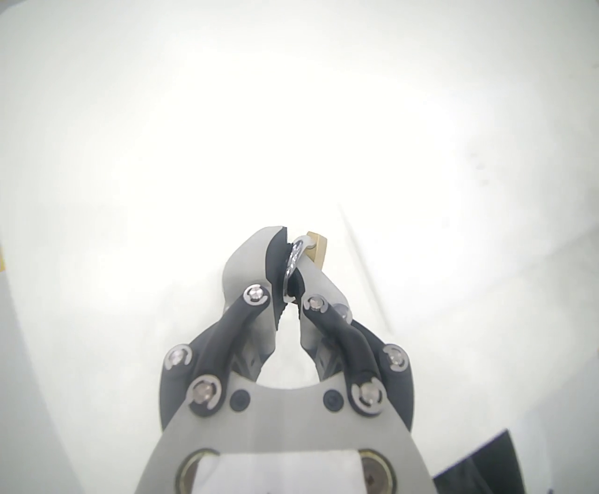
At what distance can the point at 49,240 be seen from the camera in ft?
0.568

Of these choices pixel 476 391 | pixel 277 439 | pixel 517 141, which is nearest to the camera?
pixel 277 439

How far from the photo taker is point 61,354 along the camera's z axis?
0.541ft

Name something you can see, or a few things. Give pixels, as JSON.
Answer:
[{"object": "small brass padlock", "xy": [319, 250]}]

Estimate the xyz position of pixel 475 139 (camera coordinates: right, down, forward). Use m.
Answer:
(0.194, -0.113, 0.222)

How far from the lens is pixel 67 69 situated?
19.0cm

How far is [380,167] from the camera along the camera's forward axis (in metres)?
0.208

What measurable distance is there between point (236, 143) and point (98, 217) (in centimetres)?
13.2

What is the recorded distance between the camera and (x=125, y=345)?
0.560 ft

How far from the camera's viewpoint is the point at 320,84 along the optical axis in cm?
21.3

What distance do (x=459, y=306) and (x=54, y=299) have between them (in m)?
0.353

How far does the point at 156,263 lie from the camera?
181mm

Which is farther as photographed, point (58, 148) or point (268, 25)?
point (268, 25)

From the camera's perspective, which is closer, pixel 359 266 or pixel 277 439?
pixel 277 439

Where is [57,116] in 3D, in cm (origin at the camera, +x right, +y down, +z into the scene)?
(-21.2, -11.9, 18.4)

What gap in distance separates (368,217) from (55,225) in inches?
10.57

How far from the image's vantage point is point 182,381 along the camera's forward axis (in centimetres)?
6.4

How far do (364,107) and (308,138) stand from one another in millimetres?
68
